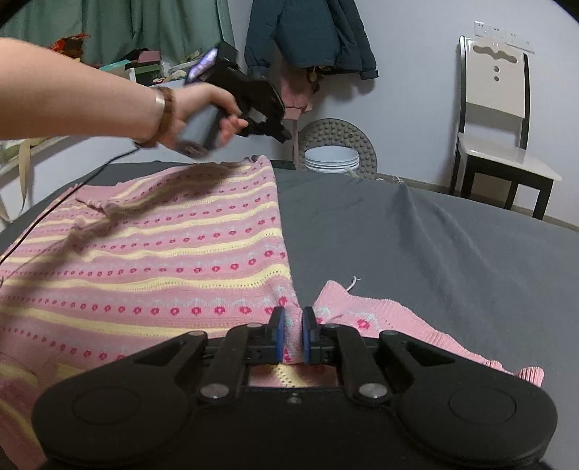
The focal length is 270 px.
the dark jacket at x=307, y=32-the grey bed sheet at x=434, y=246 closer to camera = The grey bed sheet
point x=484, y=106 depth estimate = 844 mm
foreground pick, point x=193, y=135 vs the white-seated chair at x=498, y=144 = Point x=193, y=135
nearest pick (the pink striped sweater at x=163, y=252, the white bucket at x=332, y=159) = The pink striped sweater
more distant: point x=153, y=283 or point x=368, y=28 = Point x=368, y=28
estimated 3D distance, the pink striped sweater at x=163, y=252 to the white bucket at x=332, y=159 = 990 mm
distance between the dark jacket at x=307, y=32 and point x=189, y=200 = 940 mm
